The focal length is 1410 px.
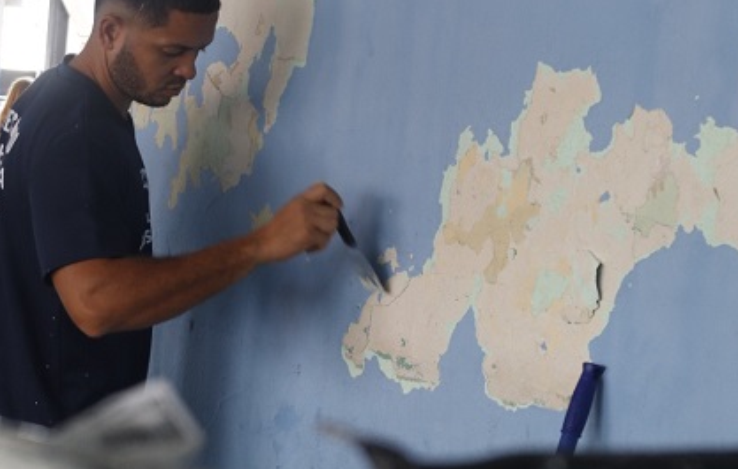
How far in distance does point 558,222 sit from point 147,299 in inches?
26.9

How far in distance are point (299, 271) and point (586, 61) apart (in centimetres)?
75

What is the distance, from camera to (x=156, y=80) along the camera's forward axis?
8.53 feet

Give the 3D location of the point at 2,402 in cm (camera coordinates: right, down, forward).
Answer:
(-65, 30, 247)

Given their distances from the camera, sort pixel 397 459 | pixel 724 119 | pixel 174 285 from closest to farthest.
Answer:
1. pixel 397 459
2. pixel 724 119
3. pixel 174 285

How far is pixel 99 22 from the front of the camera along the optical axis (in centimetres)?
257

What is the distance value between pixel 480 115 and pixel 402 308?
0.36 m

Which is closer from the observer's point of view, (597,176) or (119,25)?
(597,176)

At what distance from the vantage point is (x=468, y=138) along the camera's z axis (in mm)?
2321

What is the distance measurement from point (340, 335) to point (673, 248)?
0.74 m

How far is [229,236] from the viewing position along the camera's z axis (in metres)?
2.83

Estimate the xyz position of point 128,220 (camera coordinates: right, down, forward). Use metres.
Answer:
(-0.42, -0.02, 2.46)

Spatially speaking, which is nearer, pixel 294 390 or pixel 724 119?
pixel 724 119

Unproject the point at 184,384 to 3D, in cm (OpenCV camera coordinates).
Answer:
(-38, 31, 293)

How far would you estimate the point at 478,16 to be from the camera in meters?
2.33

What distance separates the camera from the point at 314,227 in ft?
7.88

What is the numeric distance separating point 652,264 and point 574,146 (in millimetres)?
230

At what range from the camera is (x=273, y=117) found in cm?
272

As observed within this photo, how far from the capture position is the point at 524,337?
2194mm

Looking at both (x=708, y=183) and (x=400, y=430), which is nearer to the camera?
(x=708, y=183)

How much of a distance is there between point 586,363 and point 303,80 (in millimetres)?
867

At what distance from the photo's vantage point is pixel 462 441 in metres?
2.29

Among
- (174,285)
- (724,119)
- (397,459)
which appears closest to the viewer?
(397,459)
